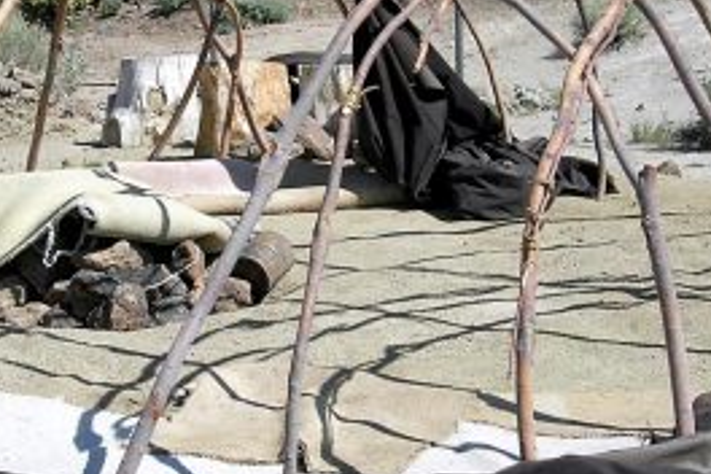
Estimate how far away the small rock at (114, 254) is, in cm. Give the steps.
Opposite edges: (76, 264), (151, 258)
Actual size ≈ 33.0 cm
Apparent size = √((151 − 76)² + (264 − 258)²) = 75 px
Focal length ≈ 2020 px
Depth = focal length × actual size / apparent size = 2020 × 33.0 / 75 = 888.8 cm
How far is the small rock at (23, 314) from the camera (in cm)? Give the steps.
Opposite edges: (0, 321), (50, 311)
Actual size ≈ 21.7 cm
Apparent size = √((50 − 0)² + (321 − 311)²) = 51 px
Depth = focal length × actual size / apparent size = 2020 × 21.7 / 51 = 859.5 cm
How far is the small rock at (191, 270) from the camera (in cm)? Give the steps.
Opposite edges: (178, 244), (203, 289)
Actual size ≈ 22.8 cm
Apparent size = √((203 − 178)² + (289 − 244)²) = 51 px
Depth = focal length × actual size / apparent size = 2020 × 22.8 / 51 = 903.1 cm
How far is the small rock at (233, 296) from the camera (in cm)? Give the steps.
Opposite edges: (215, 301), (253, 301)
Actual size ≈ 16.6 cm
Apparent size = 253 − 215 = 38 px
Depth = focal length × actual size / apparent size = 2020 × 16.6 / 38 = 882.4 cm
